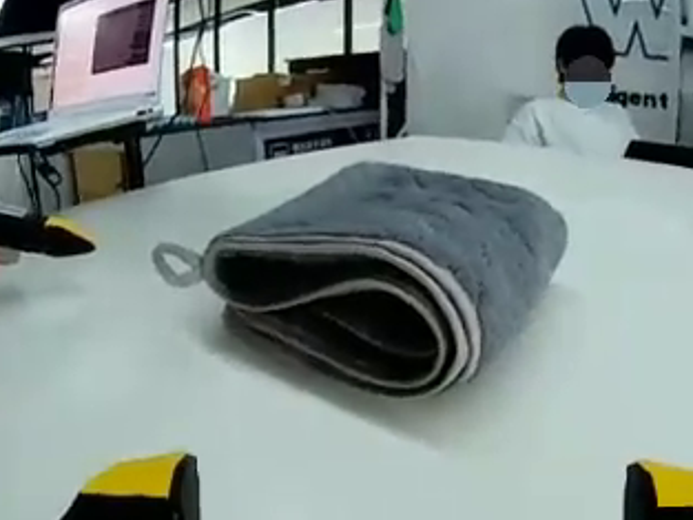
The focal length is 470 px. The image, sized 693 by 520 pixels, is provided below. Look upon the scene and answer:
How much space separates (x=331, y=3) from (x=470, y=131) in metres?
2.140

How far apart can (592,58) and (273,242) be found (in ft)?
5.074

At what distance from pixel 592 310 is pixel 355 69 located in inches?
129.04

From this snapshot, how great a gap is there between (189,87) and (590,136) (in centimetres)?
198.7

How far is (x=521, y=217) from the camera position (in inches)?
10.52

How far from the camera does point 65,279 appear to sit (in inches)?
14.82

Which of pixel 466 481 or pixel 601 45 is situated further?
pixel 601 45

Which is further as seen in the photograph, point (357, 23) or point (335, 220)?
point (357, 23)

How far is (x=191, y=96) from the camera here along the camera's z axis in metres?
2.315

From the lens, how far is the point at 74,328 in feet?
0.956

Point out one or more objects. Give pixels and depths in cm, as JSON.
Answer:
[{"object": "towel", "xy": [377, 271], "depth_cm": 19.8}, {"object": "laptop", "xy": [100, 54], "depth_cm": 70.2}]

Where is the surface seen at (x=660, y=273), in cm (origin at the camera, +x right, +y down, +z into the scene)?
(25.9, 1.3, 32.5)

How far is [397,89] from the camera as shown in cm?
264.5

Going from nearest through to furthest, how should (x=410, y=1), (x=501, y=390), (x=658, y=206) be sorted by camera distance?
1. (x=501, y=390)
2. (x=658, y=206)
3. (x=410, y=1)

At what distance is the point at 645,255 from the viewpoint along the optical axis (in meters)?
0.363

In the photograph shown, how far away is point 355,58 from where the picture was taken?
3376 millimetres

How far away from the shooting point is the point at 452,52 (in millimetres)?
2541

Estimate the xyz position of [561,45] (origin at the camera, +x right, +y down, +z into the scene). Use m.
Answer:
(0.746, -0.771, 1.409)
